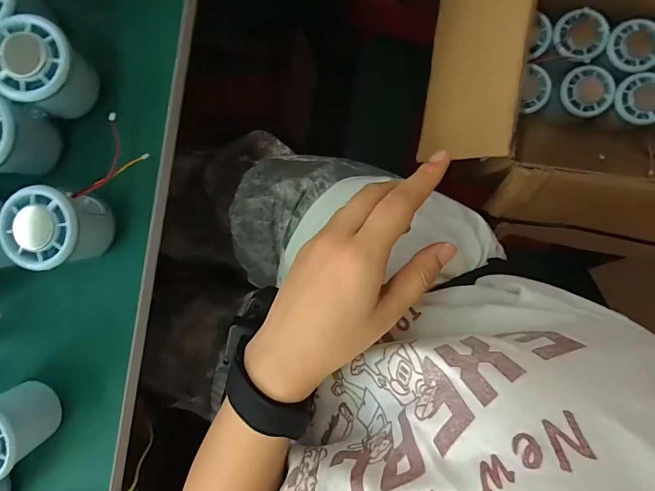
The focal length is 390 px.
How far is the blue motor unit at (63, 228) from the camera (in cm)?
29.1
